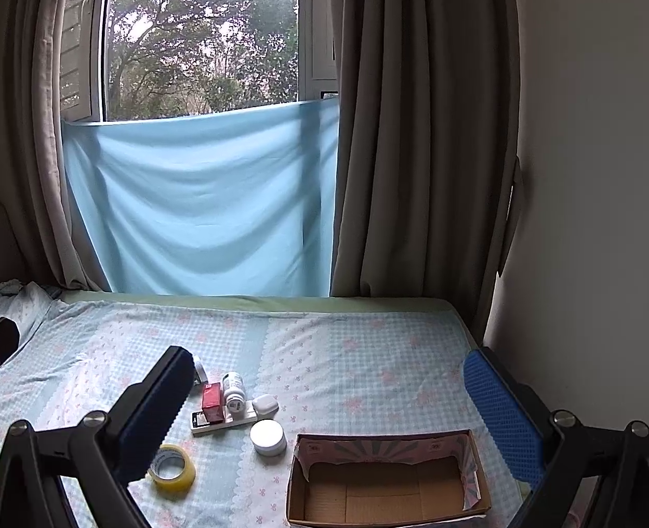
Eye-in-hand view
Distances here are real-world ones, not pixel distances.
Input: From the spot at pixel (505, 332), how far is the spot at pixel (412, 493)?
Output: The distance is about 665 mm.
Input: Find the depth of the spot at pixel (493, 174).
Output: Approximately 841 mm.
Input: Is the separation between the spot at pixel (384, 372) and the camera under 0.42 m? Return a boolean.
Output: false
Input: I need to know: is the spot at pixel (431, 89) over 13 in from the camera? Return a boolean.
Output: true
